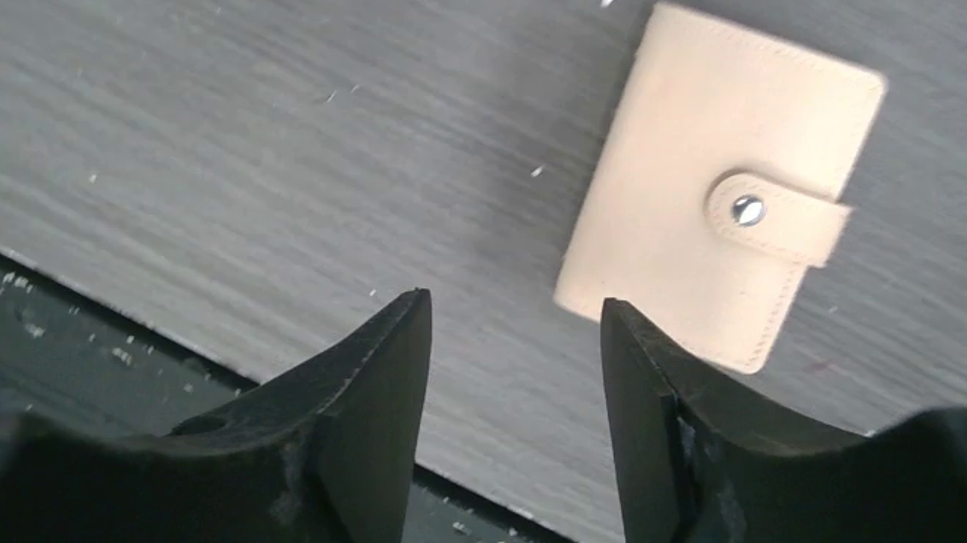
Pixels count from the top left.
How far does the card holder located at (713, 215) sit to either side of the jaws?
6.4 centimetres to the right
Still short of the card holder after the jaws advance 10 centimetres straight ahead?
no
